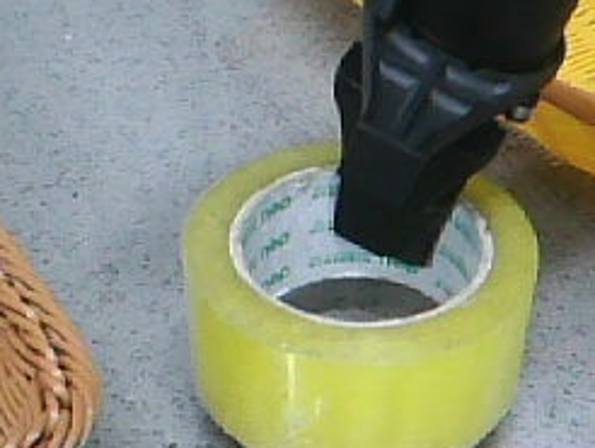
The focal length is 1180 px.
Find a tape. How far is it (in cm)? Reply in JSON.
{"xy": [347, 359], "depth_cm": 33.9}
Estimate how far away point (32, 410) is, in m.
0.322
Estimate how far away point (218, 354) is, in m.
0.359
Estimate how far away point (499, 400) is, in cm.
37.9
